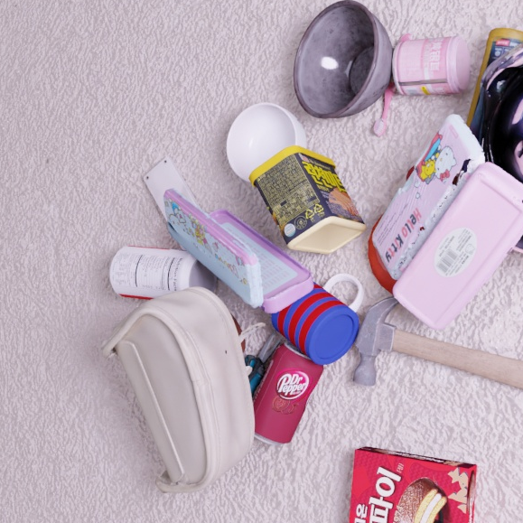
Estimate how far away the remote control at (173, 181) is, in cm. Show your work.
Edge pixels: (168, 157), (194, 205)
True size across the view ≈ 7.5 cm
Size in the image = sqrt((194 - 168)^2 + (205 - 157)^2) = 55 px
Focal length ≈ 830 px
Distance from the camera = focal length * true size / size in the image = 830 * 7.5 / 55 = 113.2 cm
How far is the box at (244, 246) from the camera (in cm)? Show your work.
Edge pixels: (164, 192), (299, 298)
True size across the view ≈ 20.7 cm
Size in the image = sqrt((299 - 164)^2 + (298 - 192)^2) = 172 px
Distance from the camera = focal length * true size / size in the image = 830 * 20.7 / 172 = 99.9 cm
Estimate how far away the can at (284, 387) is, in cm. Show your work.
Edge pixels: (301, 353), (261, 440)
True size across the view ≈ 11.5 cm
Size in the image = sqrt((301 - 261)^2 + (440 - 353)^2) = 96 px
Distance from the camera = focal length * true size / size in the image = 830 * 11.5 / 96 = 99.4 cm
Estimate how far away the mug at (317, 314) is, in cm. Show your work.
Edge pixels: (285, 338), (362, 286)
True size across the view ≈ 11.1 cm
Size in the image = sqrt((362 - 285)^2 + (338 - 286)^2) = 93 px
Distance from the camera = focal length * true size / size in the image = 830 * 11.1 / 93 = 99.1 cm
